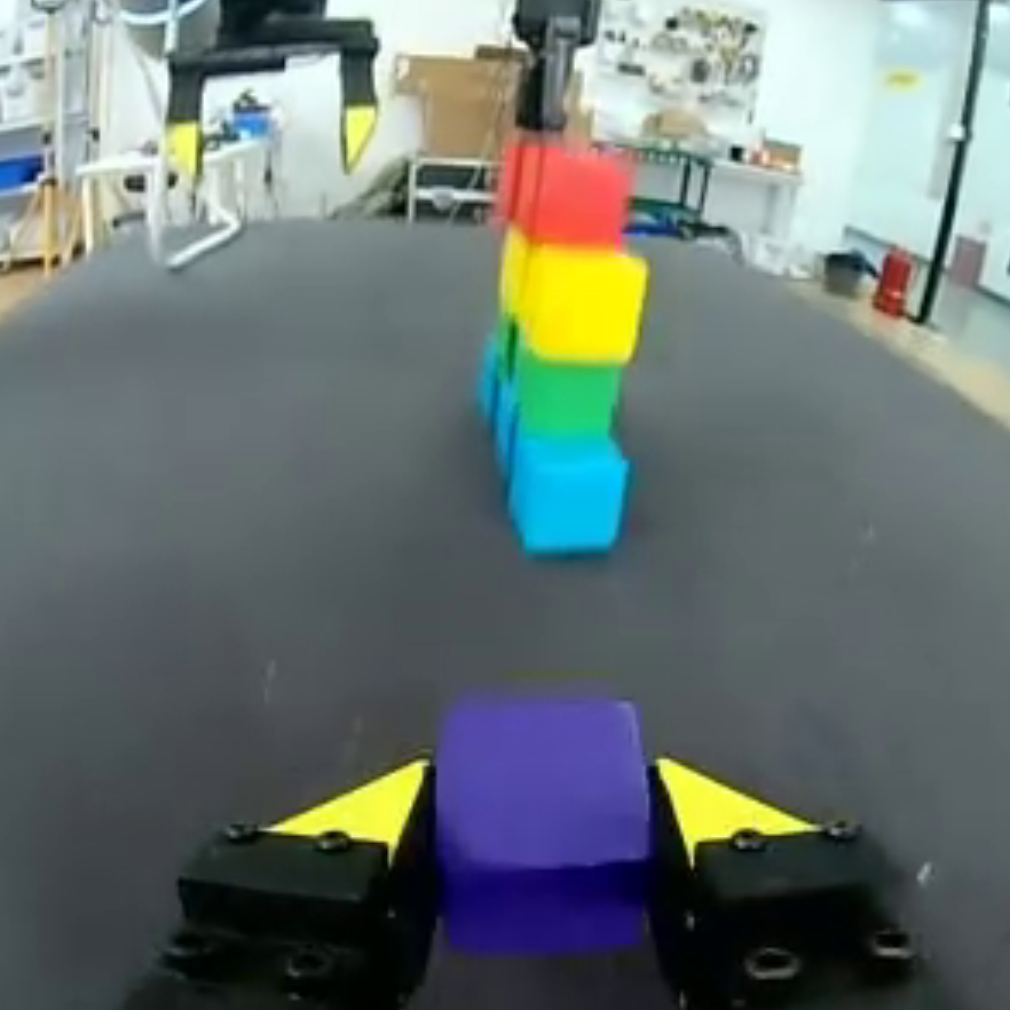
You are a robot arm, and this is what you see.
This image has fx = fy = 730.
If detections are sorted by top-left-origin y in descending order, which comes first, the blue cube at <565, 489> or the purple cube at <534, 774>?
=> the purple cube
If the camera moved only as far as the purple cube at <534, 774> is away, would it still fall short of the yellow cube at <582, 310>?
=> yes
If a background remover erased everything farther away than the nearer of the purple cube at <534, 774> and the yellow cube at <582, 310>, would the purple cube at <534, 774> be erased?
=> no
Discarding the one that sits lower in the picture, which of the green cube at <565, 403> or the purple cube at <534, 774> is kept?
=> the green cube
